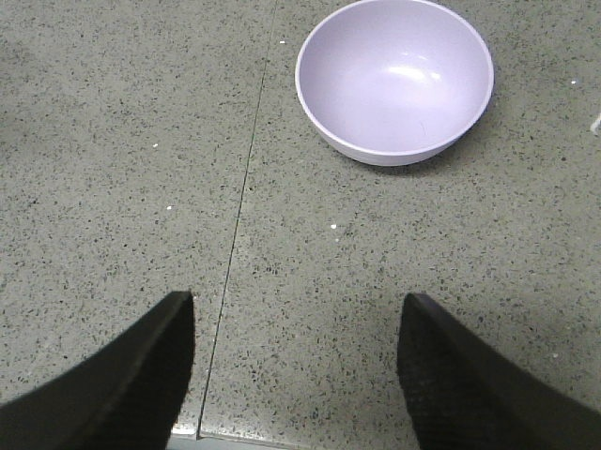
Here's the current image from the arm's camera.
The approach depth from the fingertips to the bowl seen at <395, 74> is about 288 millimetres.
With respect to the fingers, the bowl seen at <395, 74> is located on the right.
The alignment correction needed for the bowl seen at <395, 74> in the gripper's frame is 79 millimetres to the right and 38 millimetres up.
